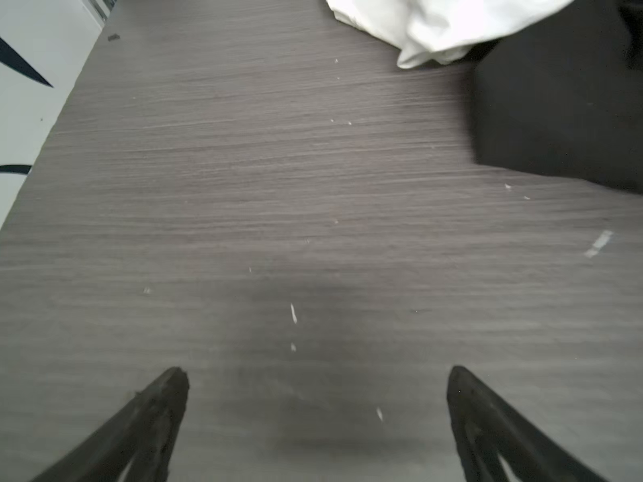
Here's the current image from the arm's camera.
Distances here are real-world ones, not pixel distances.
spatial distance the spot at x=193, y=234 to the spot at x=559, y=92: 25.6 centimetres
depth reading for the spot at x=347, y=458: 13.4 centimetres
depth to the spot at x=510, y=297: 15.9 centimetres
estimated 3D distance, the spot at x=223, y=274 to the spot at x=139, y=409: 10.9 centimetres
